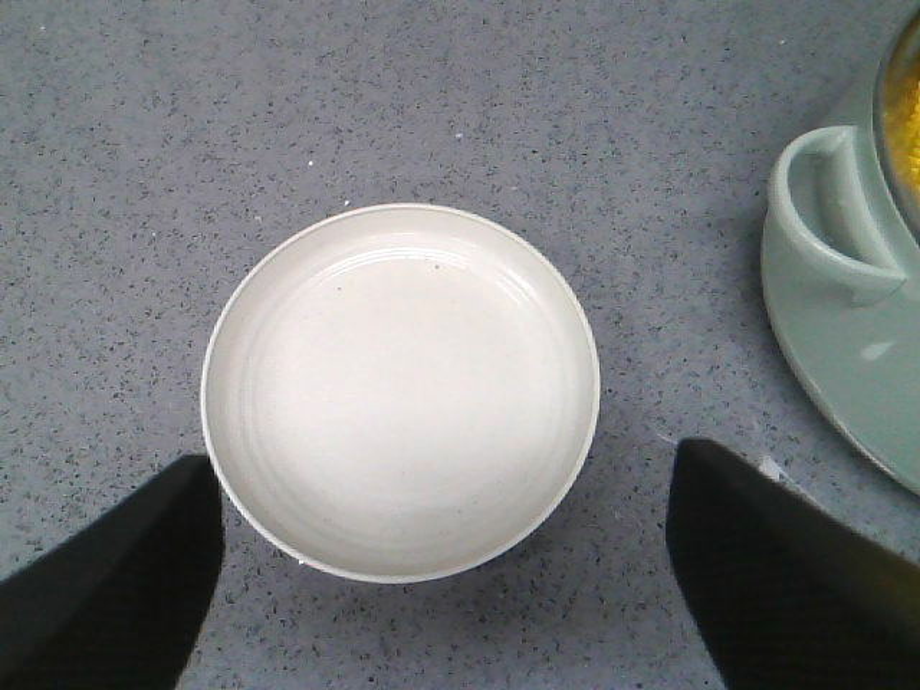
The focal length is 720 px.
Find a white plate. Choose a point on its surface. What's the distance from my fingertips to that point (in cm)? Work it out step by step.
Where the fingertips would meet: pixel (442, 496), depth ≈ 12.0 cm
White plate: pixel (400, 388), depth ≈ 36.8 cm
Ahead = object depth - fingertip depth = 36.8 - 12.0 = 24.8 cm
Right of the fingertips ≈ -2.1 cm
Down from the fingertips ≈ 0.7 cm
Distance = √(ahead² + right² + down²) = √(24.8² + (-2.1)² + 0.7²) = 24.9 cm
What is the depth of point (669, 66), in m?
0.47
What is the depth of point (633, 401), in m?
0.37
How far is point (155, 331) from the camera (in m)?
0.39
